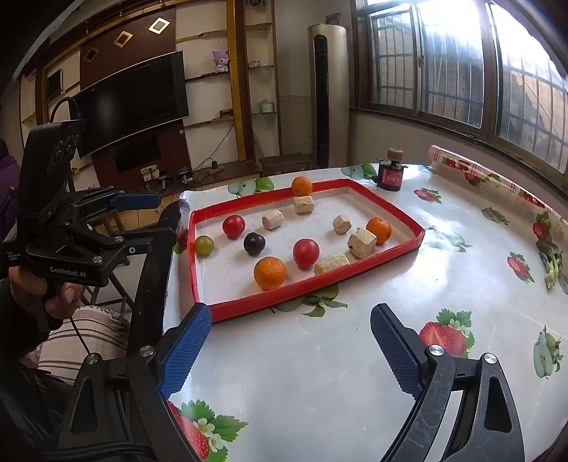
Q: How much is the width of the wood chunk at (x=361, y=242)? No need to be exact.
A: 31 millimetres
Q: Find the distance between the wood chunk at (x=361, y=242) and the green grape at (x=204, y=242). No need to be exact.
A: 200 millimetres
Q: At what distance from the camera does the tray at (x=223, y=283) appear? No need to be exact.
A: 244 millimetres
